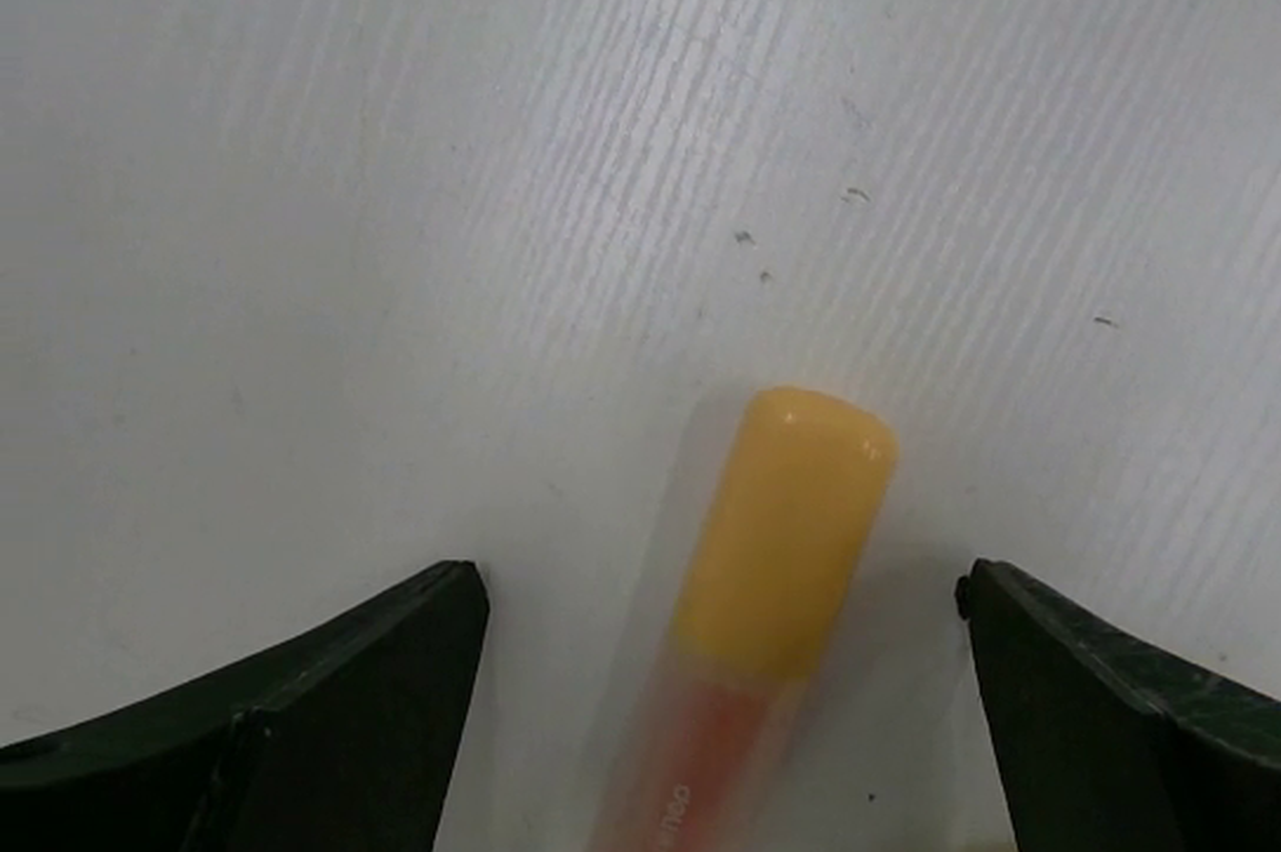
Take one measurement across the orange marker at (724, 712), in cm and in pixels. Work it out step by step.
True size: about 2.3 cm
Opposite edges: (651, 685), (785, 736)
Size in pixels = sqrt((785 - 651)^2 + (736 - 685)^2) = 143 px
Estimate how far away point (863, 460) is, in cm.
13.5
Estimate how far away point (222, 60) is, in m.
0.137
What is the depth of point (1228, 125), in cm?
14.1
